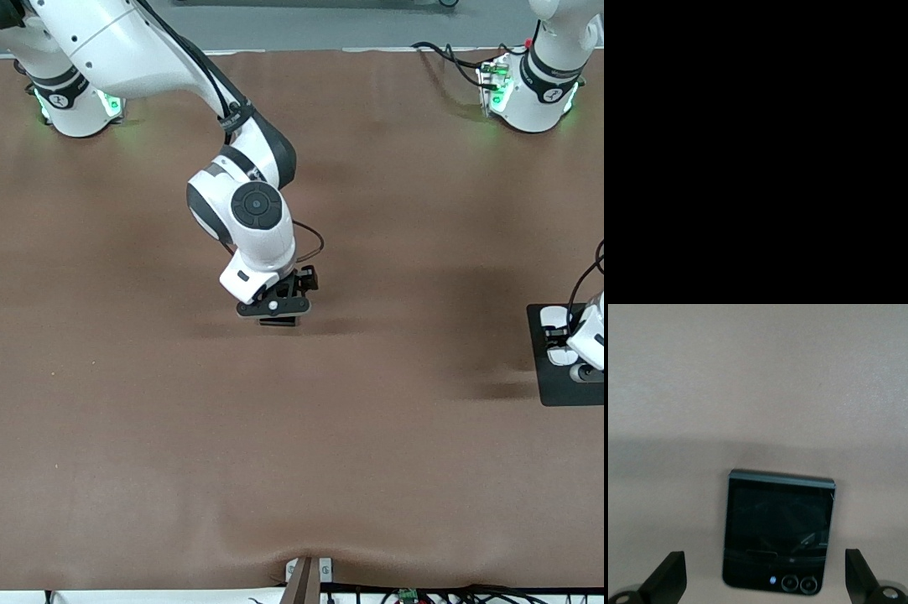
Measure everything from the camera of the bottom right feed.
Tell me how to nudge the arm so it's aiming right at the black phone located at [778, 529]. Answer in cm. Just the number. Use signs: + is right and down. 0.8, -0.6
